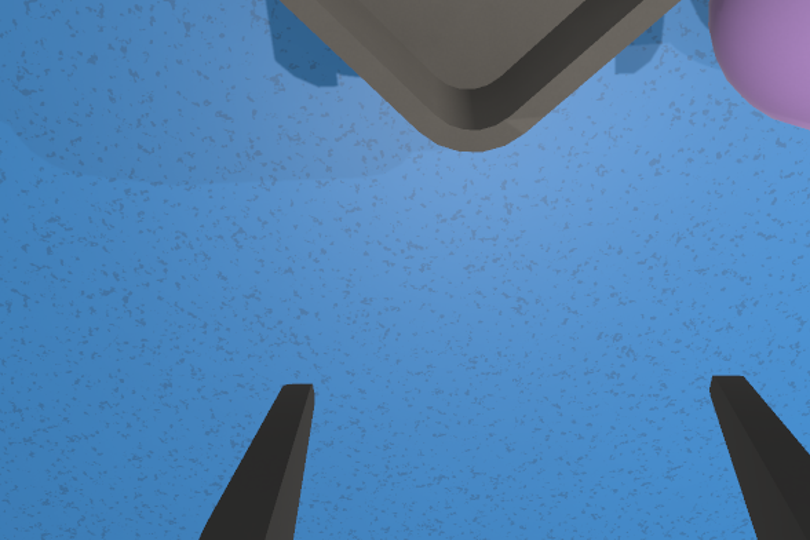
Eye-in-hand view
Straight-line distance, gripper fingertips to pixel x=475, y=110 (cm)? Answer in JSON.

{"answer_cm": 9.2}

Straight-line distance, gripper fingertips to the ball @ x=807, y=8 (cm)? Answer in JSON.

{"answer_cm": 11.1}

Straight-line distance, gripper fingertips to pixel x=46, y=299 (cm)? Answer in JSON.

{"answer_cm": 20.6}

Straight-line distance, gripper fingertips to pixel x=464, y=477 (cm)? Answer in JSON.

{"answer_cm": 19.0}

